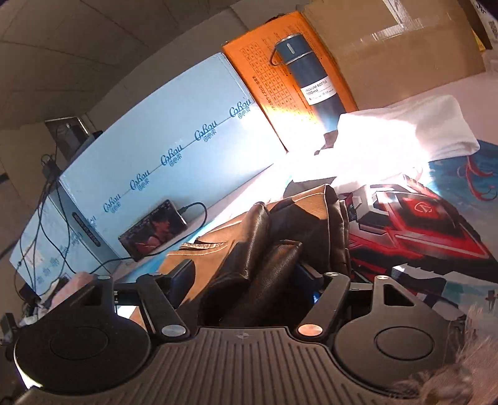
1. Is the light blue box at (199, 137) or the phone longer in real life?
light blue box
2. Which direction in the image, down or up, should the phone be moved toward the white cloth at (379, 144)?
up
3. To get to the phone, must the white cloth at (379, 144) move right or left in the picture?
left
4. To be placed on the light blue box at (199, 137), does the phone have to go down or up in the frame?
up
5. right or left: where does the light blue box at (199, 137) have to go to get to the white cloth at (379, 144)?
right
